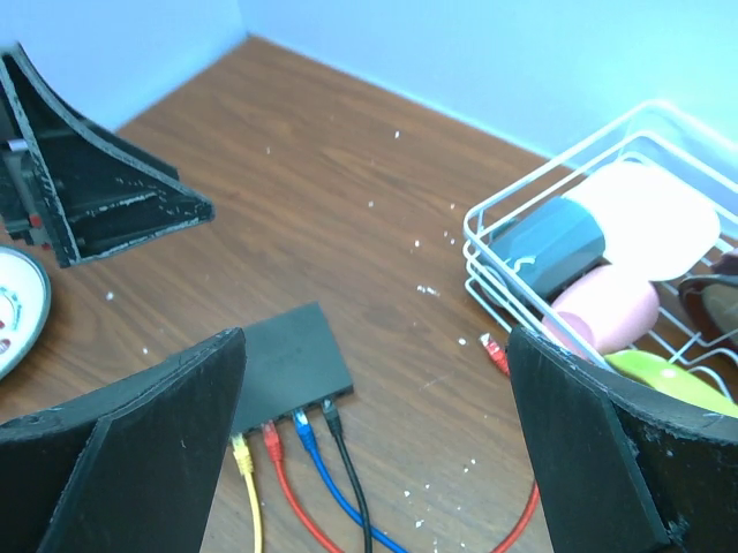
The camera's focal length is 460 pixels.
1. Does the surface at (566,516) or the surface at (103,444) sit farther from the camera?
the surface at (566,516)
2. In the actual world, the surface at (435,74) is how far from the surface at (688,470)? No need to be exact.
66 centimetres
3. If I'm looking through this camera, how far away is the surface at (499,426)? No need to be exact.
43 centimetres
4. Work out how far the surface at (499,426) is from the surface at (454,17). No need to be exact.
49 centimetres
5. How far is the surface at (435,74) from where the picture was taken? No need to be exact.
64 centimetres
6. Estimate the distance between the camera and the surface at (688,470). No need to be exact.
6 centimetres
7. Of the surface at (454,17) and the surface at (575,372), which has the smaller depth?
the surface at (575,372)
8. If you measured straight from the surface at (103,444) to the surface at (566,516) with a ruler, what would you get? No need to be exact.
10 centimetres
